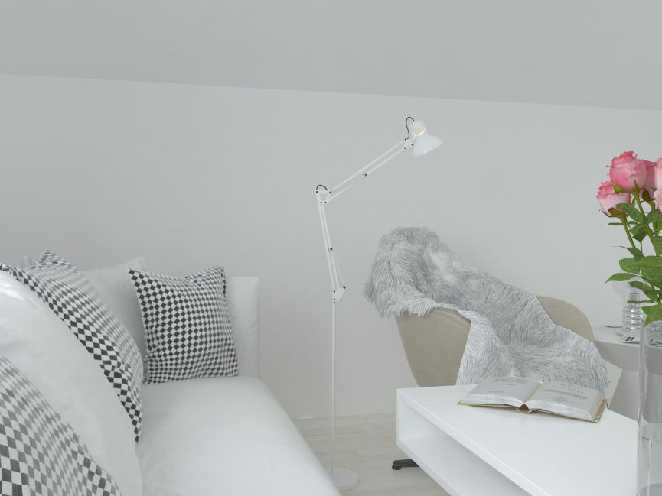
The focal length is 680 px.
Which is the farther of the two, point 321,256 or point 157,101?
point 321,256

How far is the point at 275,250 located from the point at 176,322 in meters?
1.13

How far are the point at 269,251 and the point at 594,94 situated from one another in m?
1.93

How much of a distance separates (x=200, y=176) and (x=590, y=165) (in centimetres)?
211

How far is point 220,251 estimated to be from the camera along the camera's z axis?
3248 millimetres

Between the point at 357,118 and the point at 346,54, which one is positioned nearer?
the point at 346,54

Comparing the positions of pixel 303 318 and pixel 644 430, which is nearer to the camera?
pixel 644 430

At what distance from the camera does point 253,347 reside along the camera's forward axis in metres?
2.59

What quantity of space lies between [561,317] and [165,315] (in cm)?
155

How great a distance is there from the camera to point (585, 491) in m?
1.19

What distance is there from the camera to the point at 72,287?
169 centimetres

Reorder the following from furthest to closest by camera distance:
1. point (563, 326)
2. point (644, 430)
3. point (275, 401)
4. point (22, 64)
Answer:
point (22, 64) > point (563, 326) > point (275, 401) > point (644, 430)

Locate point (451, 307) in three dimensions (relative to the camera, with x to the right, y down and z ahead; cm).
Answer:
(42, 21, 238)

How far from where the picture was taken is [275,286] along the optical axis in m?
3.32

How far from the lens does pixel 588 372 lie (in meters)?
2.50

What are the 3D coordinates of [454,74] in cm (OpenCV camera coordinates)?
(61, -86, 335)

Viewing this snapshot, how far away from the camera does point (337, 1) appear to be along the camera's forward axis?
2864 millimetres

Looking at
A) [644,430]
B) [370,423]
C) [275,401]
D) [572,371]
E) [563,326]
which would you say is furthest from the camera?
[370,423]

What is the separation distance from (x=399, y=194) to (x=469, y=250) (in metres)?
0.49

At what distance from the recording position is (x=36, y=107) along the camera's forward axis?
3.02 meters

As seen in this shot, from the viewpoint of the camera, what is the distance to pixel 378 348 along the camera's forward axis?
3466 millimetres

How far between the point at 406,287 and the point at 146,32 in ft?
5.05

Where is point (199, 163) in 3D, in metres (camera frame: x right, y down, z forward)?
(-0.62, -0.40, 3.21)
